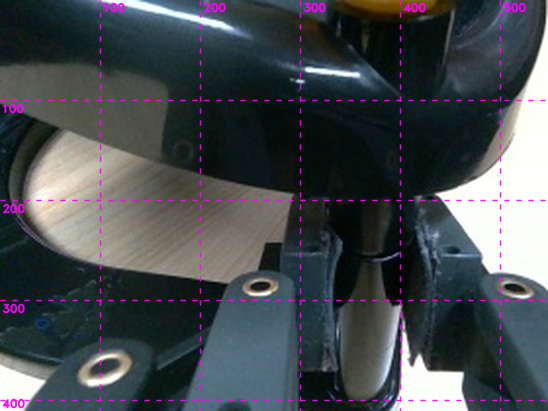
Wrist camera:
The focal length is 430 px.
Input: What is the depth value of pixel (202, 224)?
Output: Looks like 195 mm.
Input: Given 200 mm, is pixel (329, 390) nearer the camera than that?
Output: yes
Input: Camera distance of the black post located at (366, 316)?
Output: 89 mm or so.
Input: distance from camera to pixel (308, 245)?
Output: Its depth is about 79 mm.
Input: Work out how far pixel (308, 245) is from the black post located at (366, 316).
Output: Somewhere around 23 mm.
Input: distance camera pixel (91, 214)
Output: Approximately 207 mm.
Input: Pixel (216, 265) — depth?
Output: 178 mm.
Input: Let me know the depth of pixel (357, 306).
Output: Around 88 mm.
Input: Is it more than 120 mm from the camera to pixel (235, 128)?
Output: no
